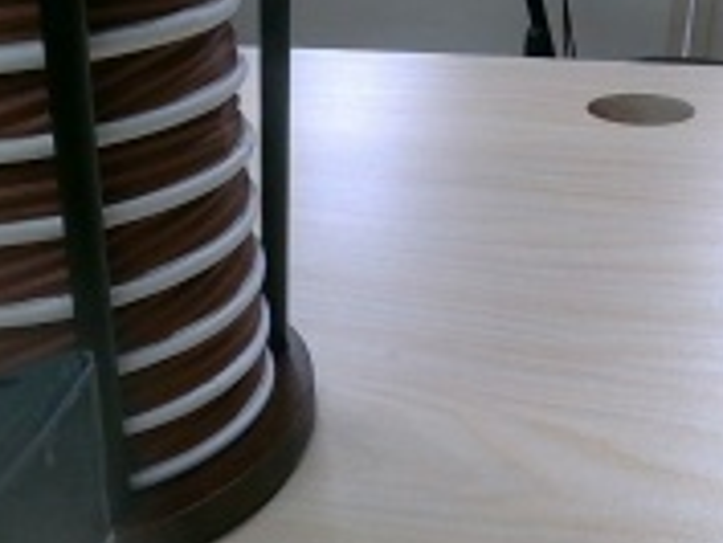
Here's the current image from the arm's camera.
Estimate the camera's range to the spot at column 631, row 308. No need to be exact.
26 cm
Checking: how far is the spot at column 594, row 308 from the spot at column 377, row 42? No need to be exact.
149 cm
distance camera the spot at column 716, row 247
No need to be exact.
30 cm
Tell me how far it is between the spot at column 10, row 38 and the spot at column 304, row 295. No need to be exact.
15 cm
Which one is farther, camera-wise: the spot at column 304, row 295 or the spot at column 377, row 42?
The spot at column 377, row 42
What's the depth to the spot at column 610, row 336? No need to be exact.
25 cm
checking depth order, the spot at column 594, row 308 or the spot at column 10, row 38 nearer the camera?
The spot at column 10, row 38
